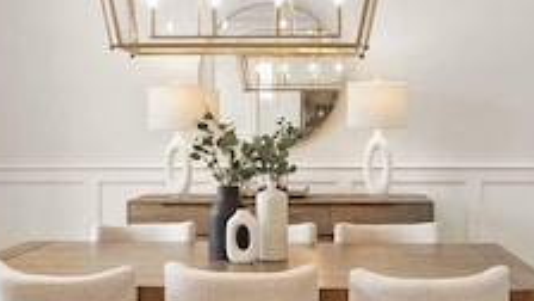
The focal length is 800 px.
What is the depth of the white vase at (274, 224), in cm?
305.5
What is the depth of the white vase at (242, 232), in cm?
300.6
